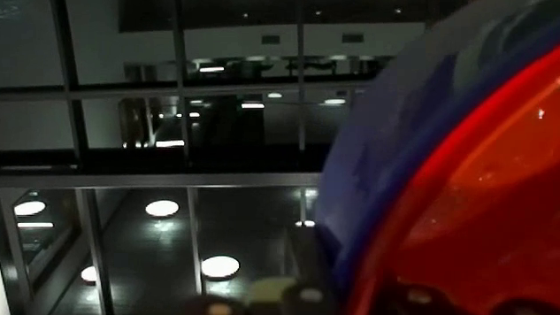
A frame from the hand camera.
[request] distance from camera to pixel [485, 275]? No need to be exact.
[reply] 23 cm
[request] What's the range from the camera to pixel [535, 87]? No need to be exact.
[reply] 12 cm
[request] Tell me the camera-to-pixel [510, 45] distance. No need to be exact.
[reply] 13 cm
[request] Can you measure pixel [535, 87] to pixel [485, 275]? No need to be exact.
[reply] 12 cm
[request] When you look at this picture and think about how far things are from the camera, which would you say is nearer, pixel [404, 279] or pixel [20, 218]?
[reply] pixel [404, 279]
